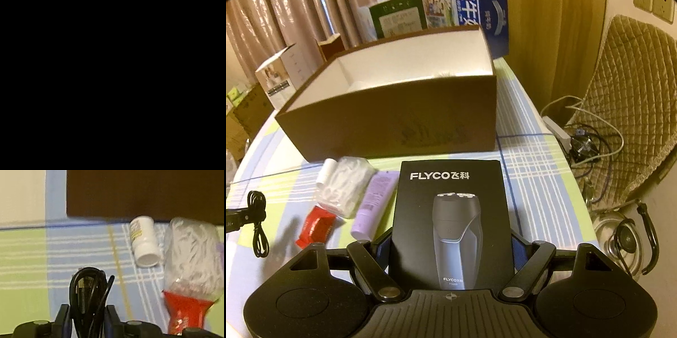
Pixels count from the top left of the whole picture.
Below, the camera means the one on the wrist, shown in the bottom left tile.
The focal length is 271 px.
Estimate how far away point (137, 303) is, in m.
0.245
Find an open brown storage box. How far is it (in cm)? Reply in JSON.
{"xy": [186, 179], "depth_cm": 25.3}
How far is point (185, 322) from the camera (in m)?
0.203
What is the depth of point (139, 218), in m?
0.277
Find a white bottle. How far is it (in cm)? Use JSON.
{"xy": [145, 244], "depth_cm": 25.9}
